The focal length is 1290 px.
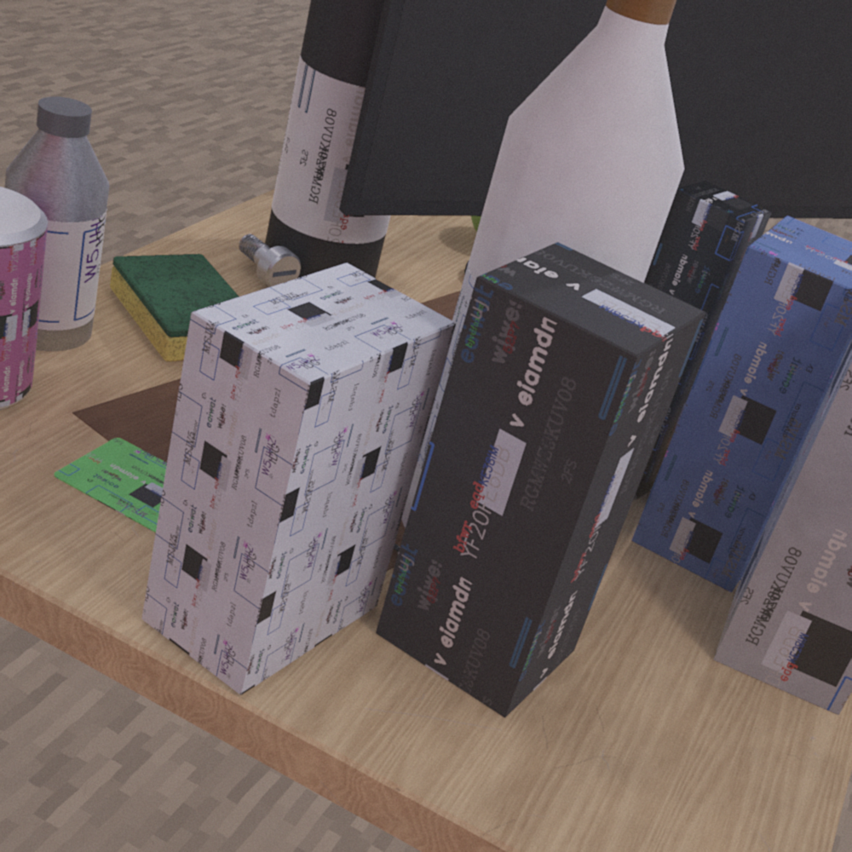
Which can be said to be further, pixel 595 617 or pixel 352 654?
pixel 595 617

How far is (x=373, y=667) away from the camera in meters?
0.621

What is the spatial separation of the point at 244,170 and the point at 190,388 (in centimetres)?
323.4

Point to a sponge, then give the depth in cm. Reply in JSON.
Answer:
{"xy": [167, 295], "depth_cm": 83.8}

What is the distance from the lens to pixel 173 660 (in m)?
0.593

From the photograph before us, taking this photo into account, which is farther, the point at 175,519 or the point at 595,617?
the point at 595,617

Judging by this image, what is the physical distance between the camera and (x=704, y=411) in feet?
2.347

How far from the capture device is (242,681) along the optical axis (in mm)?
579

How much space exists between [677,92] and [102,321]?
44.0 centimetres

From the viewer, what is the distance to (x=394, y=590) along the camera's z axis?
625 millimetres

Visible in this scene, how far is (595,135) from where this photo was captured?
1.927 feet

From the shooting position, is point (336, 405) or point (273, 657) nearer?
point (336, 405)

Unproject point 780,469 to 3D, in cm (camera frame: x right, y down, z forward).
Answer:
(19.3, 2.3, 70.5)

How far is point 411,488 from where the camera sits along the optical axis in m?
0.716

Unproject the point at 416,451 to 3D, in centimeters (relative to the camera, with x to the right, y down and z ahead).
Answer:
(-0.5, 1.2, 60.7)

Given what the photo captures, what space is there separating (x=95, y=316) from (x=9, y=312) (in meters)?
0.152

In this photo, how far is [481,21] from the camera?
824 millimetres

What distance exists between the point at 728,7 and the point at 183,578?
1.943 feet
